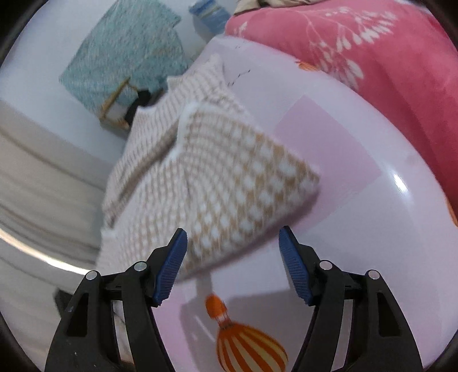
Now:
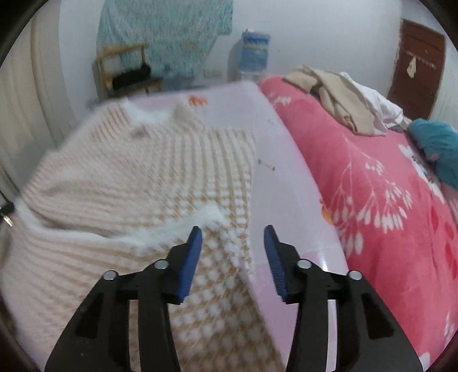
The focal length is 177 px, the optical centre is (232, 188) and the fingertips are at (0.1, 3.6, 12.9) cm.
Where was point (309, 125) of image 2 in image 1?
[266, 25]
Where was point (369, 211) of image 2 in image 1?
[344, 38]
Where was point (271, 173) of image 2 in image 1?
[248, 74]
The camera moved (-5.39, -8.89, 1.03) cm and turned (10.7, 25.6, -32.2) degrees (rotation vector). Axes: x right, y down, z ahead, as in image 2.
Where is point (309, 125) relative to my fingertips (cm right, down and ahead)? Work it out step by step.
Same point in image 1: (266, 25)
Lens distortion: too large to triangulate
Estimated depth: about 29.6 cm
Right of the camera: about 14.4 cm
Down from the camera: about -11.9 cm
Offset = (right, down, depth) - fingertips = (14.4, -11.9, 29.6) - (0.1, 3.6, 12.9) = (14.3, -15.5, 16.7) cm
Between the fingers? no
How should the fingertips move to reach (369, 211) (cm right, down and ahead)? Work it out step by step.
Same point in image 1: (344, 38)
Lens distortion: too large to triangulate
Estimated depth: about 16.8 cm
Right of the camera: about 16.8 cm
Down from the camera: about 2.9 cm
Offset = (right, down, depth) - fingertips = (16.8, 2.9, 16.8) - (0.1, 3.6, 12.9) = (16.7, -0.7, 3.9) cm
Between the fingers? no
